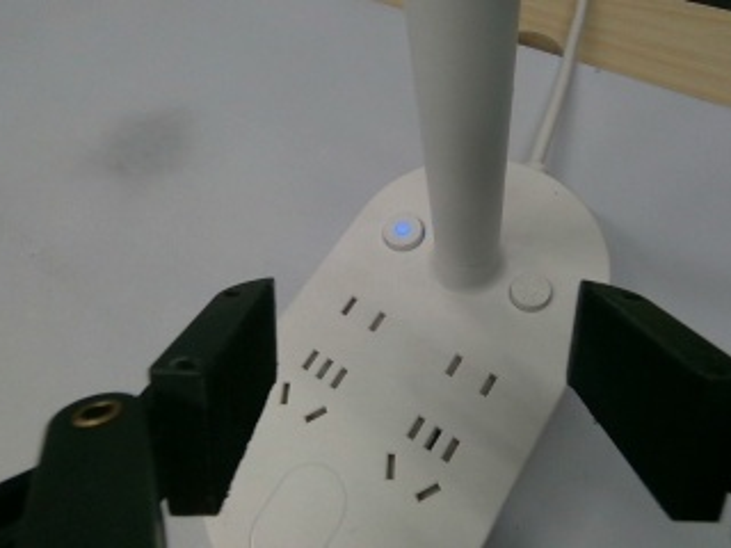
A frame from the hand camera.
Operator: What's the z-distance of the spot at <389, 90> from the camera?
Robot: 27.1 centimetres
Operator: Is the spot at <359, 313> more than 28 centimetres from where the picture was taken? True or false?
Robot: false
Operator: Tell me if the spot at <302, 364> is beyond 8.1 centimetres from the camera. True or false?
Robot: true
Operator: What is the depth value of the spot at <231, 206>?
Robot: 25.5 centimetres
